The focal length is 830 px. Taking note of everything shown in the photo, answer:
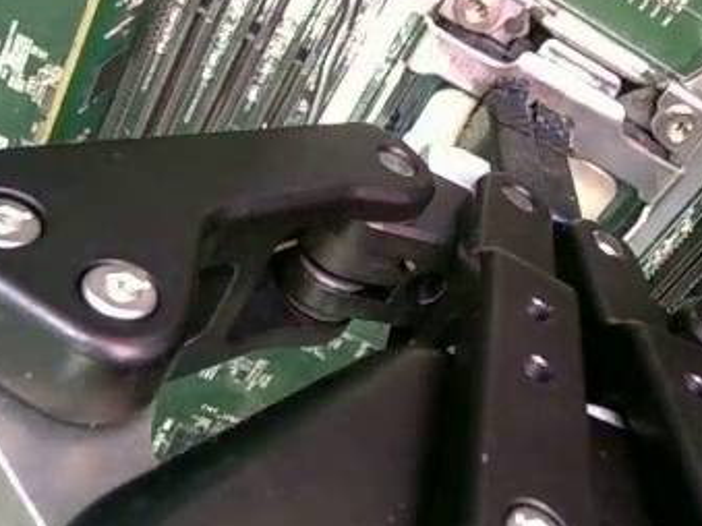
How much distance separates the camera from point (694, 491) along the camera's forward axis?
7.6 cm

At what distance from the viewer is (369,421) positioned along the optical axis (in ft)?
0.252

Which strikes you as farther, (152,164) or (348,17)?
(348,17)

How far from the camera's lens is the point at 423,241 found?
4.38 inches

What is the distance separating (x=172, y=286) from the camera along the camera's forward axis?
0.076 metres

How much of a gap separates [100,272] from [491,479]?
37 millimetres

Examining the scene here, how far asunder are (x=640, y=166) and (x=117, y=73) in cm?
10.3

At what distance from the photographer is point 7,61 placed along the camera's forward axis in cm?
17.5

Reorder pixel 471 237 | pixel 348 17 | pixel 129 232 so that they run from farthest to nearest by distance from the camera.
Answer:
pixel 348 17
pixel 471 237
pixel 129 232

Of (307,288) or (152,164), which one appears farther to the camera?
(307,288)

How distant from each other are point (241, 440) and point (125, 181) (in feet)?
0.101

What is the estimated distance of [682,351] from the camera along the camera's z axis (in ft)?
0.322

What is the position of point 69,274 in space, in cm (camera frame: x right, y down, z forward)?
(-2.3, 0.1, 7.2)

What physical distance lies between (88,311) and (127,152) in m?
0.026

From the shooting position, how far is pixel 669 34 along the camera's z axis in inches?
5.84

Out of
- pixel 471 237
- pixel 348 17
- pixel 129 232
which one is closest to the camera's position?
pixel 129 232

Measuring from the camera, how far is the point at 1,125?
0.606 feet

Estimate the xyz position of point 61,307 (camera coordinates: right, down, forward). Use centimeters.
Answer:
(-2.3, 0.3, 6.9)

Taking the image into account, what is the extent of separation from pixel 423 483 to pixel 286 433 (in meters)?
0.013

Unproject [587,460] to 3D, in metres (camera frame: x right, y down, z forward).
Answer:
(0.021, 0.018, 0.073)

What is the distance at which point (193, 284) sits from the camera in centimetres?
7.9

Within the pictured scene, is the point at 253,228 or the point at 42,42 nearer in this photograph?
the point at 253,228

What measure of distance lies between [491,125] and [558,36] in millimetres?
21
